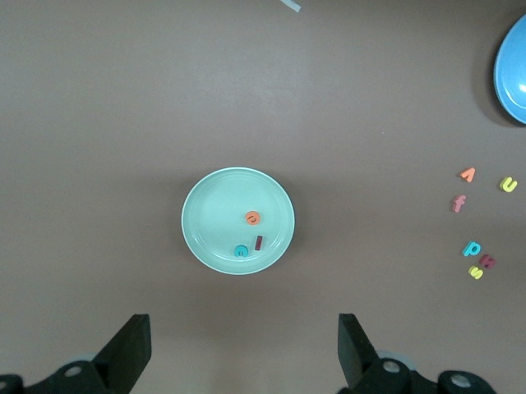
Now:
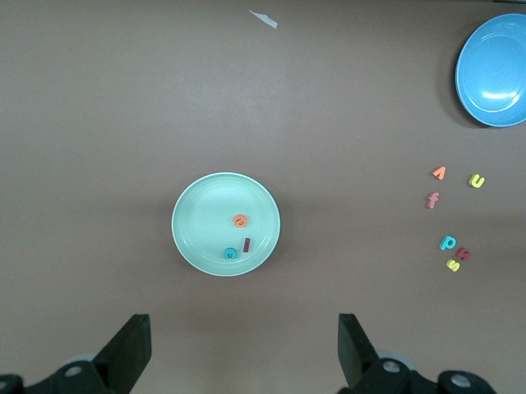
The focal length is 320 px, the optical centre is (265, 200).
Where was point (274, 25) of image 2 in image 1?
[297, 9]
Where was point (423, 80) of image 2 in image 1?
[457, 73]
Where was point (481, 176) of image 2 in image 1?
[513, 180]
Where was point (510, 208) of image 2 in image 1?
out of view
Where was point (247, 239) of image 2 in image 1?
[259, 237]
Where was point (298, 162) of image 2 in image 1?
[316, 158]
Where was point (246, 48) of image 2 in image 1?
[265, 34]
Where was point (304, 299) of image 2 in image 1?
[316, 300]
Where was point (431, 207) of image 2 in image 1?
[456, 210]
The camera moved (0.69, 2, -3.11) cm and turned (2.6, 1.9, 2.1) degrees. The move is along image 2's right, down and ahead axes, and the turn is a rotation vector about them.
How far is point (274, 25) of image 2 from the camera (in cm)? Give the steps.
Match in image 1: (297, 9)
Lens distortion: small
Corrected for the turn = (297, 9) rotated by (-2.6, -1.9, -2.1) degrees = (279, 28)
Parallax in x = 279 - 274 = 5 px, too small to triangulate
Estimated depth: about 55.3 cm
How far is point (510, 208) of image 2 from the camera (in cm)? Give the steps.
Match in image 1: out of view, so can't triangulate
Estimated depth: about 65.6 cm
